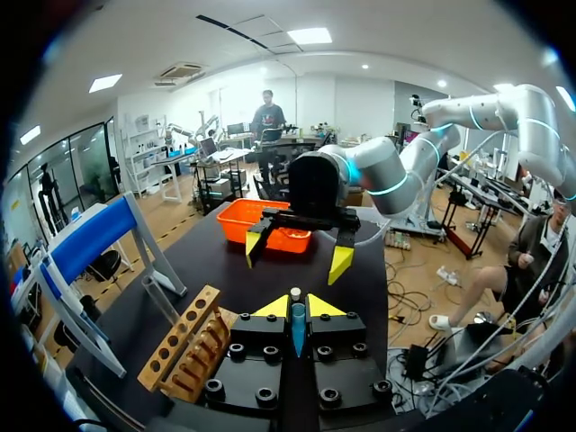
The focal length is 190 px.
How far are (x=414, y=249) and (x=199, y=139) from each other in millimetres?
3255

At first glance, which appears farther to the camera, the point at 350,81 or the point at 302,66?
the point at 350,81

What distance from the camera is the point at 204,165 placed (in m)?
1.772

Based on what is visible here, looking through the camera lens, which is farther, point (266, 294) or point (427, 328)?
point (427, 328)

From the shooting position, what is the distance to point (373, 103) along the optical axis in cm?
388.3

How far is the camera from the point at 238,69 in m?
3.055

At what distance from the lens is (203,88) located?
3.975m

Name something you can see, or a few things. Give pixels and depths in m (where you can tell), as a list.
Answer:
- thin bluish test tube (297,330): 0.093 m
- wooden rack (184,346)

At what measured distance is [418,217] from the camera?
81.37 inches

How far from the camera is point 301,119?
4611 millimetres

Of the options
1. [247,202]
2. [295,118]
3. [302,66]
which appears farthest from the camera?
[295,118]

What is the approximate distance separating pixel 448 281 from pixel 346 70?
15.425 ft

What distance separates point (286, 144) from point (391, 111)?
13.911 ft

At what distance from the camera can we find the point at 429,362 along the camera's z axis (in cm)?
68.7

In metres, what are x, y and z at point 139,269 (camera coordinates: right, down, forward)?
(-1.620, 0.454, 1.421)

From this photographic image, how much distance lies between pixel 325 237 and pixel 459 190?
442.1 centimetres

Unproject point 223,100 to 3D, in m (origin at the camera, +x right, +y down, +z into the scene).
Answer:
(-2.308, -3.924, 4.737)

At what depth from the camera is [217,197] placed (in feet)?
8.296
